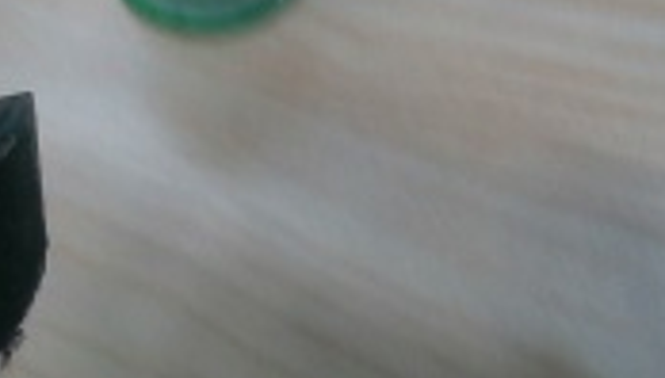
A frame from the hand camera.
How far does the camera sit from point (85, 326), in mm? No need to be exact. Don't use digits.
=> one hundred twenty-six millimetres
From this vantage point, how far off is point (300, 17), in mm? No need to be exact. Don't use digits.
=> one hundred fifty-three millimetres
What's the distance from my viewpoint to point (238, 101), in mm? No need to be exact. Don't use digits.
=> one hundred forty-four millimetres
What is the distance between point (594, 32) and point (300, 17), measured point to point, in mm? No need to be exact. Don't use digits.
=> fifty-four millimetres
